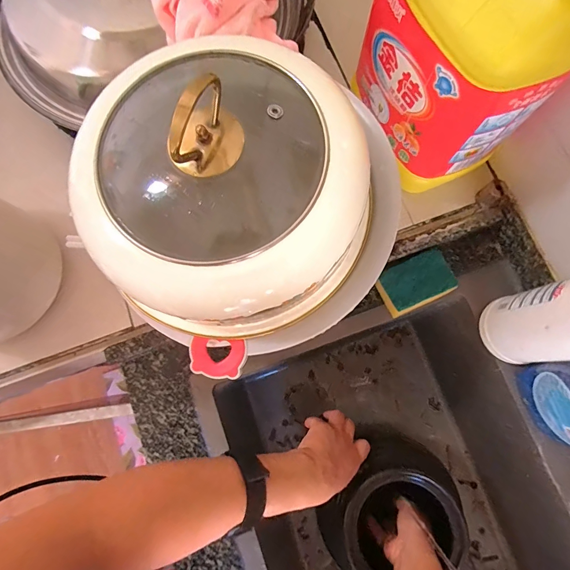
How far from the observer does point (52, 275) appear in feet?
1.419

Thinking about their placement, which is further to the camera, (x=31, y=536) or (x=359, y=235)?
(x=359, y=235)

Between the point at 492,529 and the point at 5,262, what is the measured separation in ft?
2.704

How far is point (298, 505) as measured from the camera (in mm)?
345

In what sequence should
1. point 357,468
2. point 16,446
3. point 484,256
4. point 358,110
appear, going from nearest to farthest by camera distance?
point 358,110, point 357,468, point 484,256, point 16,446

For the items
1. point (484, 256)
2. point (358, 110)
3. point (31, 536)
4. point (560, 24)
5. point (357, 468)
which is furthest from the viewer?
point (484, 256)

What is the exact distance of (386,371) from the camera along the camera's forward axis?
650 mm

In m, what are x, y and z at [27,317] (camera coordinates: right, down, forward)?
(-0.309, 0.040, 0.421)

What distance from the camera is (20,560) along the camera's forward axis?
0.665ft

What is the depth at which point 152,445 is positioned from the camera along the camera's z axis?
1.440 ft

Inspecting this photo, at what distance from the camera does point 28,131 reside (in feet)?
1.577

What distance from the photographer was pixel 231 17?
0.318 m

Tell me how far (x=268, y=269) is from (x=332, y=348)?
1.496 ft

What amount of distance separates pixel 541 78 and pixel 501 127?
0.210 feet

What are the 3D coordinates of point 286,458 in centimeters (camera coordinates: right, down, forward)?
(0.2, 17.8, 35.9)

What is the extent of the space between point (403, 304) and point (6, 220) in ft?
1.616

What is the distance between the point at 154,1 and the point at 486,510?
2.788 ft

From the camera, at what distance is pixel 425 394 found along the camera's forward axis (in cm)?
63.7

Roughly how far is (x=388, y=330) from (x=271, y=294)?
473 mm

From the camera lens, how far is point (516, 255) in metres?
0.455

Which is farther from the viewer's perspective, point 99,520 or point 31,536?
point 99,520

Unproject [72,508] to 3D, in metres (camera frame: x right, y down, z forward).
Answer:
(-0.141, 0.149, 0.232)

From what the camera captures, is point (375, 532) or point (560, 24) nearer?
point (560, 24)
